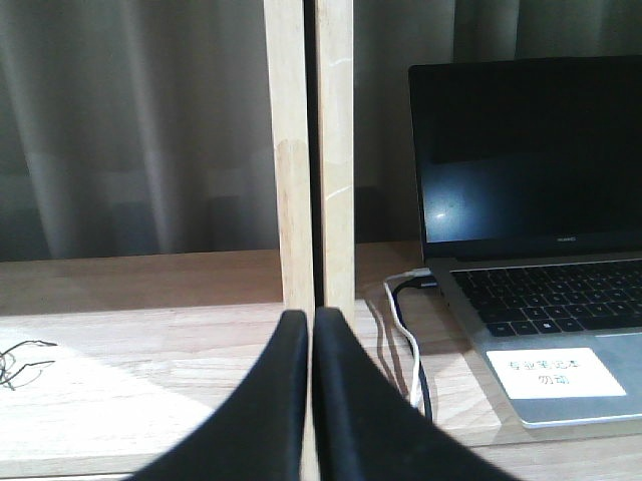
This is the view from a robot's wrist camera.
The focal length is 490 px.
lens-to-wooden uprights near (x=292, y=150) distance (centimetres):
24.7
nearer item, the spot at pixel (x=494, y=301) vs the spot at pixel (x=153, y=164):
spot at pixel (x=494, y=301)
more distant of the spot at pixel (x=77, y=132) / the spot at pixel (x=136, y=402):
spot at pixel (x=77, y=132)
Distance (the spot at pixel (x=638, y=101), the wooden uprights near (x=292, y=150)) (centimetres):
49.8
depth reading for the spot at pixel (x=638, y=101) (centimetres):
55.7
